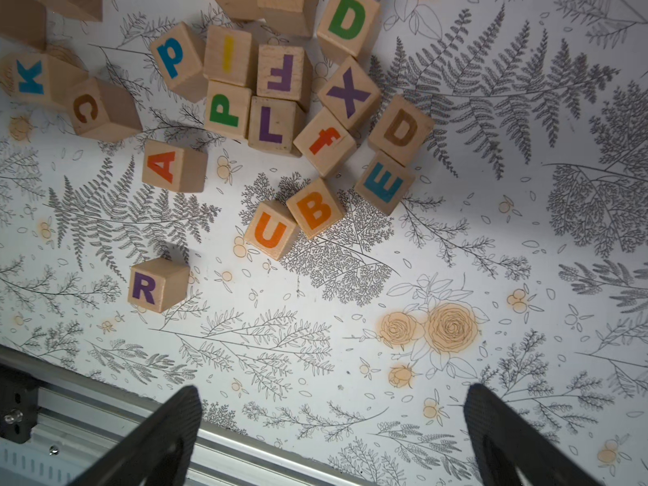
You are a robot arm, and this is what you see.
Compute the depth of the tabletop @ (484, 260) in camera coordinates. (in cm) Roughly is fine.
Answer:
Approx. 20 cm
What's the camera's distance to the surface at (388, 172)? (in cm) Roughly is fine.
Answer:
Approx. 17 cm
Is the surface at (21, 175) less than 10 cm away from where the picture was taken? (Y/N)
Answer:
N
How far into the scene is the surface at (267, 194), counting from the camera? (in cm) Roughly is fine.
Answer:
Approx. 22 cm
